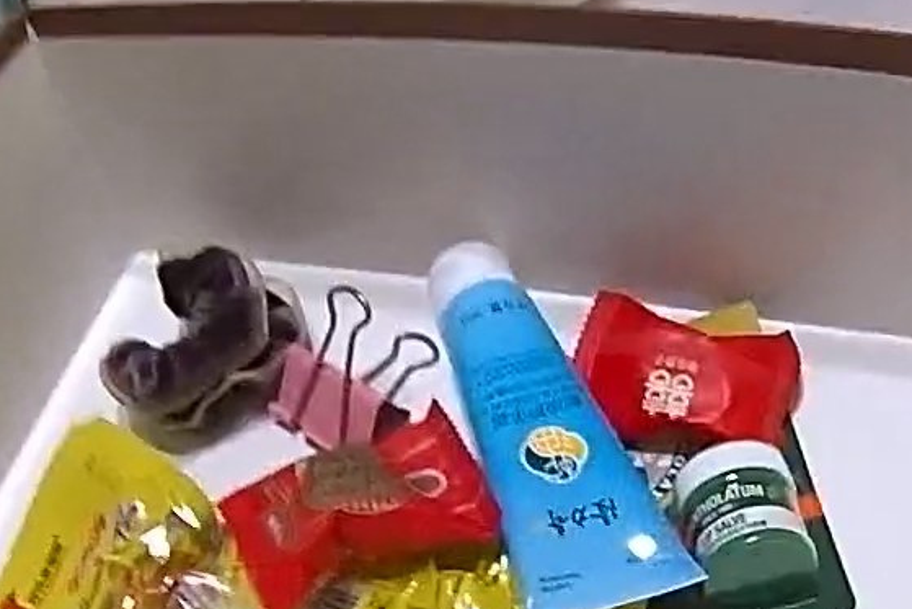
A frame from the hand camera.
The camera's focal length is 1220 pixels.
Placing a thin print of this photo face up on a lightbox and looking down, which side would the purple scrunchie appear on: left or right? Return JSON. -> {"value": "left"}
If the robot grabbed the purple scrunchie when it meant to grab the pink binder clip, did it err to the right or left? Return JSON. -> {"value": "left"}
From the camera's spot, on which side of the green balm jar should I tell someone to look for the blue tube, left or right? Return JSON. -> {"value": "left"}
In a Ken Burns effect going from the blue tube to the pink binder clip, does the view drift left or right? Return JSON. -> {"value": "left"}
